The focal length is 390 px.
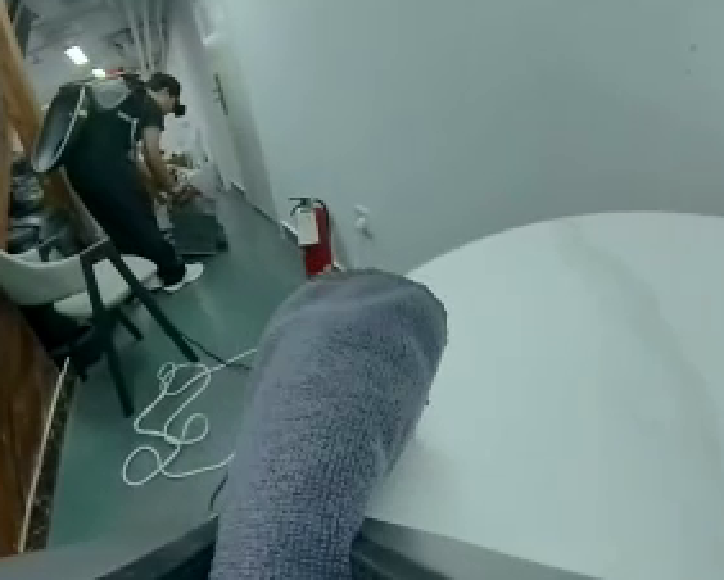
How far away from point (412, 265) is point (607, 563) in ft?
3.673

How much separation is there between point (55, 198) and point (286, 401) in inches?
102.11

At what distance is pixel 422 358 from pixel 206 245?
8.523 feet

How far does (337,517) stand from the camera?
77 millimetres

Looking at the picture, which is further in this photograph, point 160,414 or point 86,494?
point 160,414

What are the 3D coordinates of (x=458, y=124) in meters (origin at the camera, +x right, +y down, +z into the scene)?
(0.213, -0.354, 0.828)

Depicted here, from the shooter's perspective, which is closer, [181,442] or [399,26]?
[399,26]

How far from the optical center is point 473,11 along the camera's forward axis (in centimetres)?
65.7

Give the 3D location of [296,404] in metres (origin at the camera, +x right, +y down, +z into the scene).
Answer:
(-0.016, 0.029, 0.094)

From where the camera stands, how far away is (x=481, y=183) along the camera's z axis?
0.833 m

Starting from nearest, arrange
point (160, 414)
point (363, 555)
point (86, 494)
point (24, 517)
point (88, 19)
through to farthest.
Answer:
point (363, 555) → point (24, 517) → point (86, 494) → point (160, 414) → point (88, 19)

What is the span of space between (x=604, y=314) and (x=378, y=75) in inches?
38.47

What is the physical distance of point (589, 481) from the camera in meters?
0.150

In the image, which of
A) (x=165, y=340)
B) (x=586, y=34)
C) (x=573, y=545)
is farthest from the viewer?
(x=165, y=340)

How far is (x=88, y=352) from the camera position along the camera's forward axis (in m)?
1.552

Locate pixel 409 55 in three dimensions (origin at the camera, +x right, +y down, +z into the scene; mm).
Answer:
(127, -548, 869)

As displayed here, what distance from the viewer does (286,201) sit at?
223.9 cm

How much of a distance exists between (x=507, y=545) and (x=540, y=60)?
691mm

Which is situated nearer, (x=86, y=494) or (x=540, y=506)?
(x=540, y=506)

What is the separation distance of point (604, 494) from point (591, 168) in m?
0.577

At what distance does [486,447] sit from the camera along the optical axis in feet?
0.566

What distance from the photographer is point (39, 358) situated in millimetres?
1270

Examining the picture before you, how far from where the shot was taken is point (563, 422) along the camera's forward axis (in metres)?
0.179
